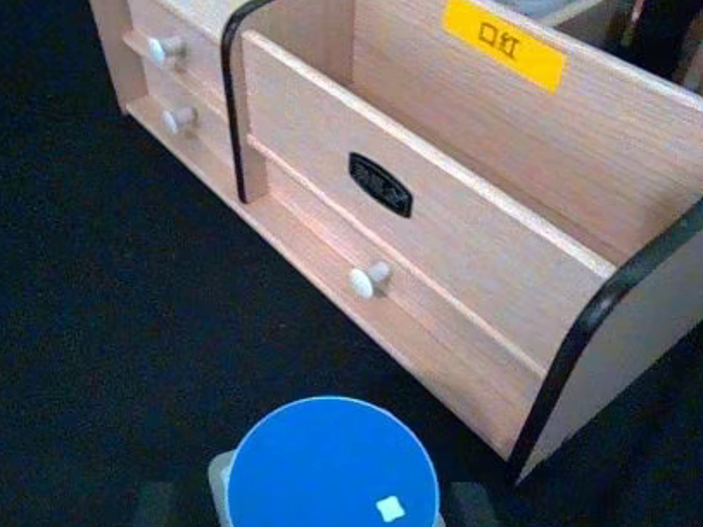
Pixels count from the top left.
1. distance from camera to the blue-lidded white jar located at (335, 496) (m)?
0.168 m
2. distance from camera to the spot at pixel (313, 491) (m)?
0.168 m
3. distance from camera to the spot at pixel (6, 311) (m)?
0.273 m
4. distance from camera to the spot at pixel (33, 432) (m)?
0.237 m
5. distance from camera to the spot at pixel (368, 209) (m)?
0.242 m
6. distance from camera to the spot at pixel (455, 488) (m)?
0.169 m
